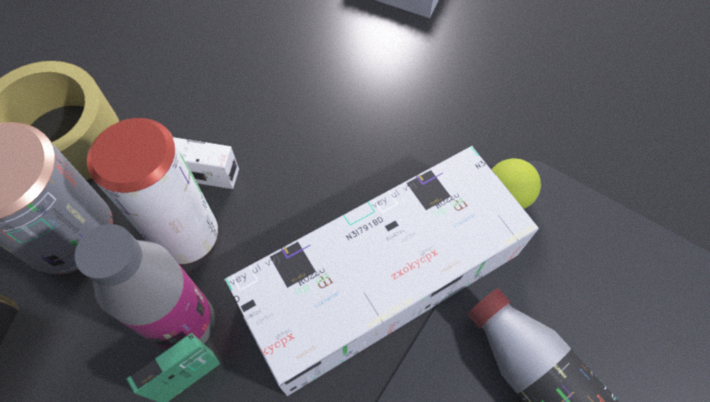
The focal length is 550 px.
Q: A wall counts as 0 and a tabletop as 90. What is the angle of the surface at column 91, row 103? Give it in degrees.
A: around 90°
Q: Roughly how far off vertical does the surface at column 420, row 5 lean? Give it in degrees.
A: around 0°
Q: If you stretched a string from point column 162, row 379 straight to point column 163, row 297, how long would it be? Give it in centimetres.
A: around 7.0 cm
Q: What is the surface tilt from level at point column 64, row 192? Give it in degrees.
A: around 90°
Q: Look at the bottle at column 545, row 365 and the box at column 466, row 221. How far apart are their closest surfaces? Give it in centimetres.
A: around 1.7 cm
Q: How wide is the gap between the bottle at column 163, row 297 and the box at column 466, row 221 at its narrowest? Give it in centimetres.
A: around 2.0 cm
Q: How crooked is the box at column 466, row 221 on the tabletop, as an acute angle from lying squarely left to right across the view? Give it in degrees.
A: around 31°
